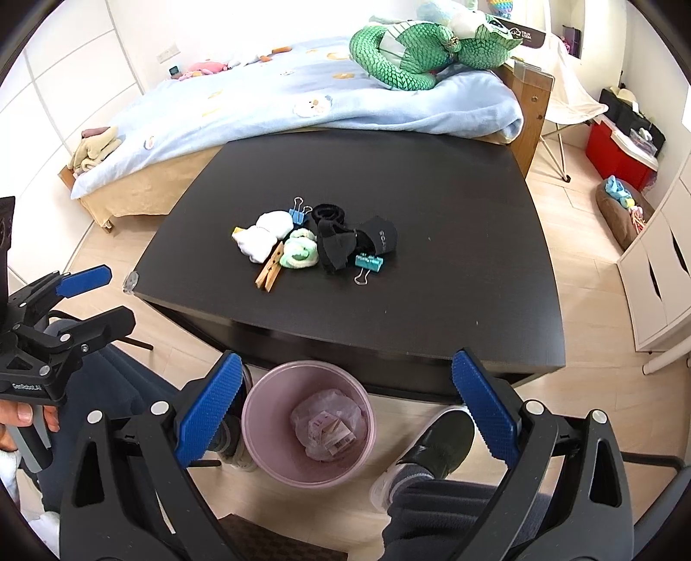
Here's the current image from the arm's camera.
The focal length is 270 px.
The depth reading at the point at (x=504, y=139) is 36 centimeters.
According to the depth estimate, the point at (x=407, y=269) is 27 centimeters from the camera.
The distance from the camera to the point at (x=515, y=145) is 38 centimeters.
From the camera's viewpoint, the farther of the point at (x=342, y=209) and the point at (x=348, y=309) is the point at (x=342, y=209).
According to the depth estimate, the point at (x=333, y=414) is 51 centimeters from the camera.
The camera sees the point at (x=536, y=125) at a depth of 33 centimeters.
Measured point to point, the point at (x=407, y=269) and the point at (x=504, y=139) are 34 centimeters apart.
